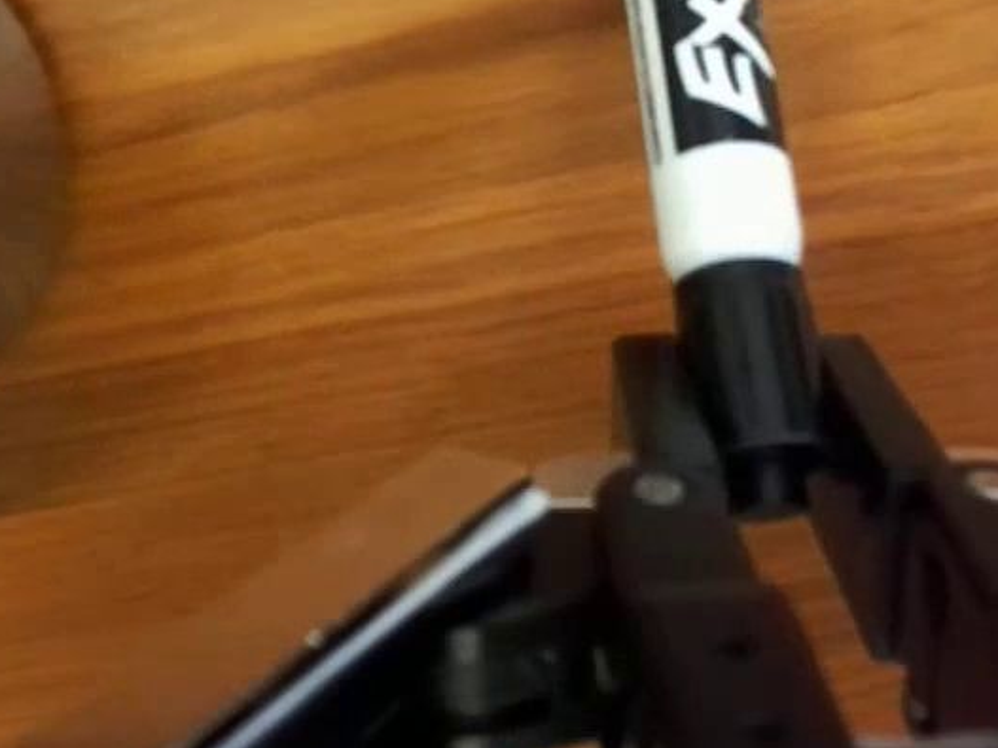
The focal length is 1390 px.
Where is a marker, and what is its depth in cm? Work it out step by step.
Location: (711, 112)
Endpoints: (639, 84), (774, 65)
Size in pixels = √((774 - 639)² + (84 - 65)²) = 136 px
Actual size ≈ 1.7 cm
Depth = focal length × actual size / size in pixels = 1390 × 1.7 / 136 = 17.4 cm
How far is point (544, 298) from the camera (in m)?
0.238
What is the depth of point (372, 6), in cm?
23.1
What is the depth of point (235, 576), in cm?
25.5
